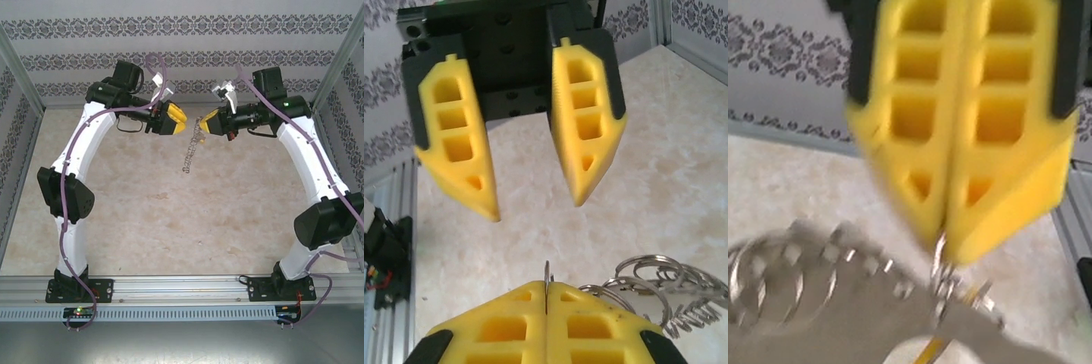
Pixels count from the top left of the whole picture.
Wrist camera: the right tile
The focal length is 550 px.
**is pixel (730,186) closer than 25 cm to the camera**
No

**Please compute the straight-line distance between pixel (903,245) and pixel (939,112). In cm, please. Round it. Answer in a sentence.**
The vector from pixel (903,245) to pixel (939,112) has a length of 49 cm.

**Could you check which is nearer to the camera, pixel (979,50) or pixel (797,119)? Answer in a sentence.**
Of pixel (979,50) and pixel (797,119), the camera is closer to pixel (979,50).

